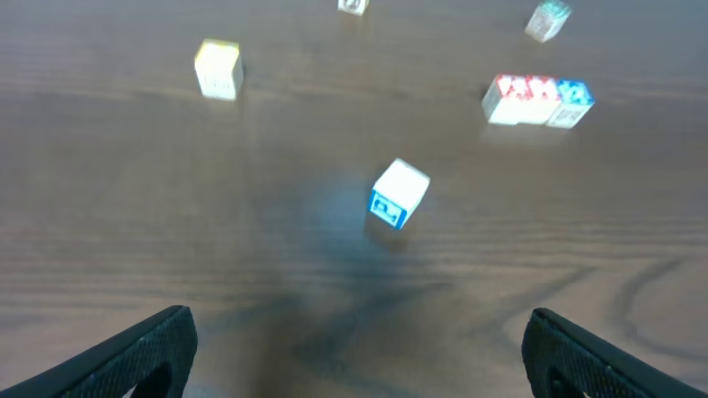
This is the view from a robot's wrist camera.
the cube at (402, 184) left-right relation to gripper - Right
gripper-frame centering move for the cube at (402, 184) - 3.2 cm to the right and 2.9 cm down
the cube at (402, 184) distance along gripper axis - 16.0 cm
